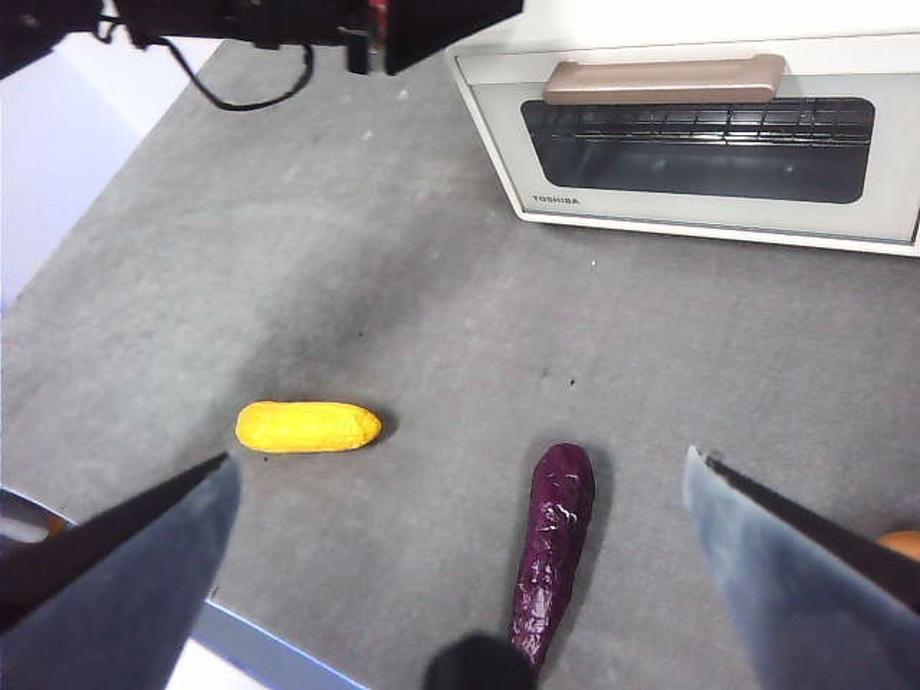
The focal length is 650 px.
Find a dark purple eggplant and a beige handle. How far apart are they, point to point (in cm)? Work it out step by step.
Dark purple eggplant: at (564, 477), depth ≈ 42.3 cm
Beige handle: at (749, 79), depth ≈ 34.1 cm
Difference in the image plane ≈ 24.2 cm
Depth difference = 42.3 − 34.1 = 8.2 cm
Total distance = √(difference in the image plane² + depth difference²) = √(24.2² + 8.2²) = 25.6 cm
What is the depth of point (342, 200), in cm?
71.7
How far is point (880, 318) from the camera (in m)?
0.44
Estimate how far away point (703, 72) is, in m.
0.36
